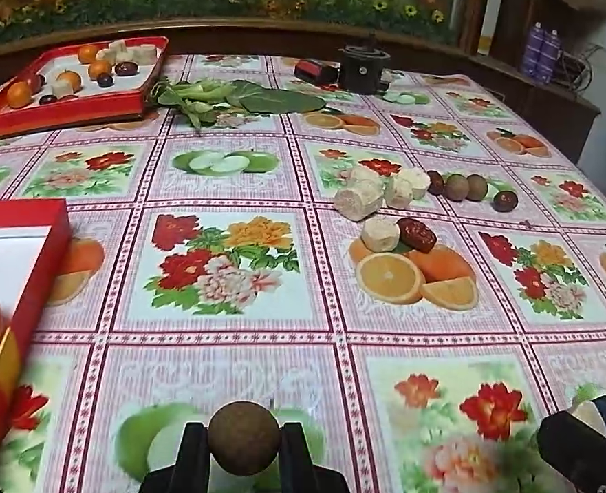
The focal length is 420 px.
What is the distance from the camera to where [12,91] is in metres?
0.422

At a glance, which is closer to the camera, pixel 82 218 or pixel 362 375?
pixel 362 375

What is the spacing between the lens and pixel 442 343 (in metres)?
0.222

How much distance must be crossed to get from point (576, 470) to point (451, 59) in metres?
1.466

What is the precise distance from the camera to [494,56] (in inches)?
57.67

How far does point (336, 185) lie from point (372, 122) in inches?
6.81

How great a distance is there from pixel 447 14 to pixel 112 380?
5.131ft

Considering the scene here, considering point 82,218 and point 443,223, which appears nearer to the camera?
point 82,218

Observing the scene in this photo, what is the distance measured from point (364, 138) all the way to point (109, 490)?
388mm

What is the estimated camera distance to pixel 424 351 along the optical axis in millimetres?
216

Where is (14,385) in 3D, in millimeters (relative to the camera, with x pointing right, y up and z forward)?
(-133, -60, 155)

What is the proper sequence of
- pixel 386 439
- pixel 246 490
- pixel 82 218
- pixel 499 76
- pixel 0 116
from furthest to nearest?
pixel 499 76, pixel 0 116, pixel 82 218, pixel 386 439, pixel 246 490

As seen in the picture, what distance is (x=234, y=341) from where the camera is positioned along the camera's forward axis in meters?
0.202

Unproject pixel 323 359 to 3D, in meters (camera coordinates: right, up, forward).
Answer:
(0.011, -0.054, 0.201)

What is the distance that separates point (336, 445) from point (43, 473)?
0.125 meters

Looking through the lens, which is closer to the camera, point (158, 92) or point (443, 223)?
point (443, 223)

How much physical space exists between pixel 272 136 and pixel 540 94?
1.344 metres

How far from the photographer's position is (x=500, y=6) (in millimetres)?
1370

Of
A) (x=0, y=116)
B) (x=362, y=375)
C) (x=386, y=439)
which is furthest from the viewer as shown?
(x=0, y=116)

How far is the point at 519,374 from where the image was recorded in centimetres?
21.3

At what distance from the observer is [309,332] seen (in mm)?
213

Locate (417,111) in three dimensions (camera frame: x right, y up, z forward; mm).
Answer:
(157, 184, 541)

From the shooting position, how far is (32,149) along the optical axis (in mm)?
355
